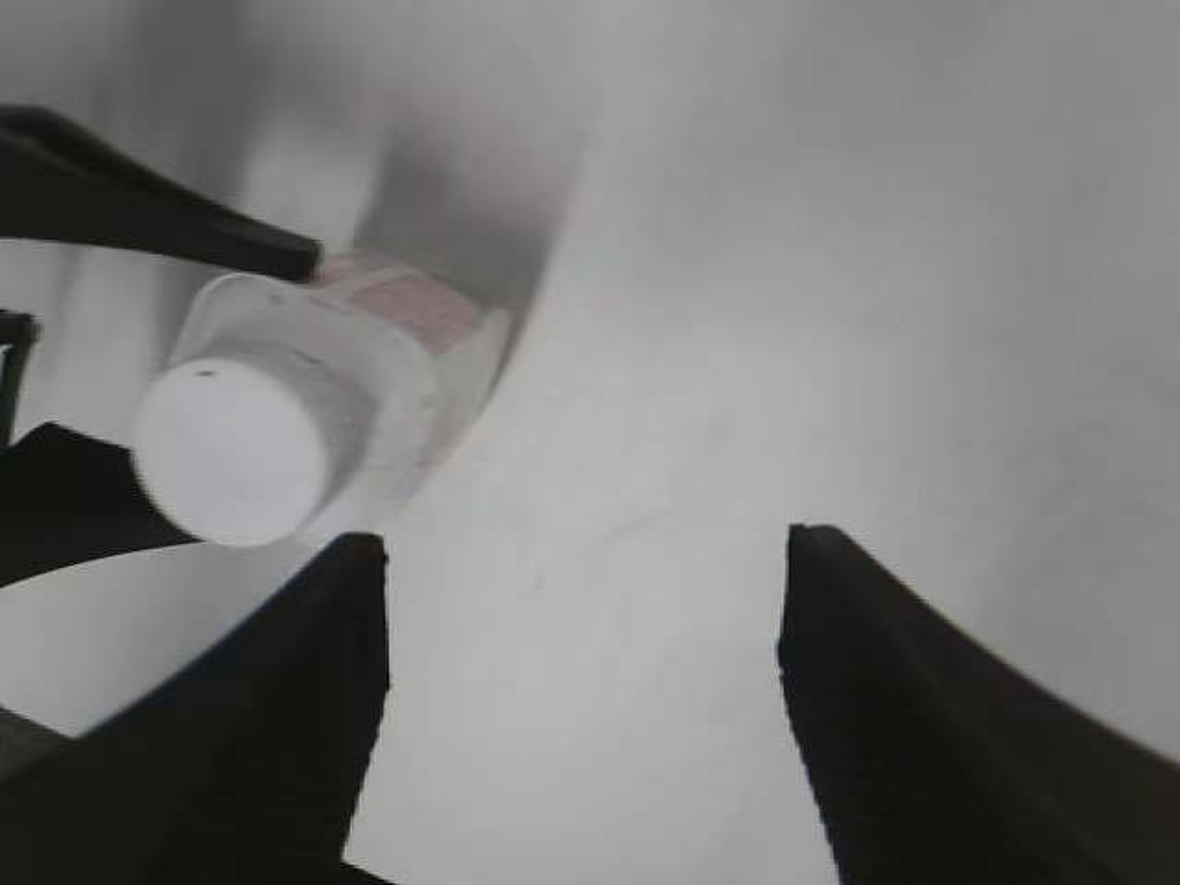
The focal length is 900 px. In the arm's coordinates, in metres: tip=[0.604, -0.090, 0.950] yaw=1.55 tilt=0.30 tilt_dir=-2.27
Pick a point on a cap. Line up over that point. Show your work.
Cap: at (231, 452)
Going straight down, the gripper lands at: (697, 372)
Offset right in the picture ≈ -0.077 m
Offset up in the picture ≈ 0.003 m
Picture right, in the arm's axes = (cos(yaw), sin(yaw)) = (cos(1.55), sin(1.55)) = (0.021, 1.000)
Picture up, in the arm's axes = (-sin(yaw), cos(yaw)) = (-1.000, 0.021)
Move = offset right · picture right + offset up · picture up = -0.077 · (0.021, 1.000) + 0.003 · (-1.000, 0.021) = (-0.005, -0.077) m
New position = tip + move = (0.604, -0.090) + (-0.005, -0.077) = (0.599, -0.167) m
Length of the move = √((-0.005)² + (-0.077)²) = 0.077 m
Lined up to begin with (within 0.02 m)? 0.077 ≥ 0.02, so no
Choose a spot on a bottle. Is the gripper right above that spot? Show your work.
Bottle: at (397, 351)
Going straight down, the gripper lands at: (697, 372)
Offset right in the picture ≈ -0.057 m
Offset up in the picture ≈ 0.019 m
Picture right, in the arm's axes = (cos(yaw), sin(yaw)) = (cos(1.55), sin(1.55)) = (0.021, 1.000)
Picture up, in the arm's axes = (-sin(yaw), cos(yaw)) = (-1.000, 0.021)
Move = offset right · picture right + offset up · picture up = -0.057 · (0.021, 1.000) + 0.019 · (-1.000, 0.021) = (-0.020, -0.057) m
New position = tip + move = (0.604, -0.090) + (-0.020, -0.057) = (0.584, -0.147) m
Length of the move = √((-0.020)² + (-0.057)²) = 0.060 m
Lined up (within 0.02 m)? 0.060 ≥ 0.02, so no
